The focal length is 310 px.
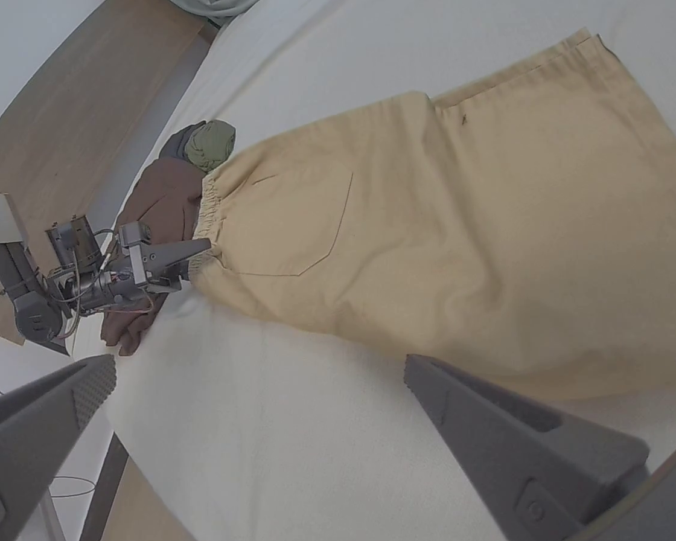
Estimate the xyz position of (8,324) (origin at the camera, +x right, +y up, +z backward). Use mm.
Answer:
(-908, -216, -589)

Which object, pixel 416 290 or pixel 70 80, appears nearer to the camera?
pixel 416 290

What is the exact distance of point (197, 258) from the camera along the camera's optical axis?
0.34 m

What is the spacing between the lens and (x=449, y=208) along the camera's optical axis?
0.20 m

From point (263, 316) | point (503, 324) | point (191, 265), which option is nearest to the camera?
point (503, 324)

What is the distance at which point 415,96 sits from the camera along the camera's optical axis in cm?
25.1

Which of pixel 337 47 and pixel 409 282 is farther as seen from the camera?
pixel 337 47

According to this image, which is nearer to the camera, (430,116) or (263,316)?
(430,116)

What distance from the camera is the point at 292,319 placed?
0.819 ft

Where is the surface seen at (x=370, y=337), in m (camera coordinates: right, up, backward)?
(0.021, -0.042, -0.200)

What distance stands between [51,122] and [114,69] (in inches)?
12.12

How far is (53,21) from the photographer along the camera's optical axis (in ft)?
1.82

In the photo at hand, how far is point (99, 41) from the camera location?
68.5cm

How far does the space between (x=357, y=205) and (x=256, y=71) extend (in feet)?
1.70

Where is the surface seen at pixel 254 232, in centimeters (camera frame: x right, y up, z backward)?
(-8.1, 3.6, -29.7)

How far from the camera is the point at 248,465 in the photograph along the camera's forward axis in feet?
0.82

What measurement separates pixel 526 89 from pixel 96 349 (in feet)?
2.57

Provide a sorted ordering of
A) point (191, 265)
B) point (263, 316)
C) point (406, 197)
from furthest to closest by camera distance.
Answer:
point (191, 265) > point (263, 316) > point (406, 197)

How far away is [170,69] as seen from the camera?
909 mm

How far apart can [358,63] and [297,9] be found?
430mm

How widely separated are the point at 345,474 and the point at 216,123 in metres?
0.57

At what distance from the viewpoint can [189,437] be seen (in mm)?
299

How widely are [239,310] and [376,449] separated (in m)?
0.18
